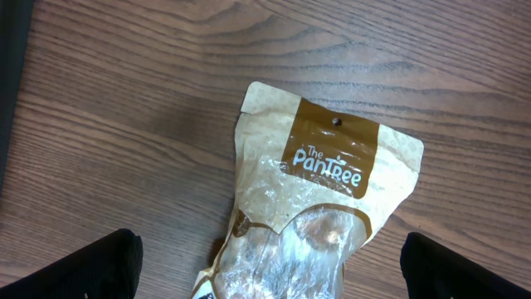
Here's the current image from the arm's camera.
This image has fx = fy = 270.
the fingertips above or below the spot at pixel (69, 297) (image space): above
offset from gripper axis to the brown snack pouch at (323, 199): 1.7 in to the right, then 2.1 in down
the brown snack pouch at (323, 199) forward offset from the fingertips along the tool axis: 4.0 in
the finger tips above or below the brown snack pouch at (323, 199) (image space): below
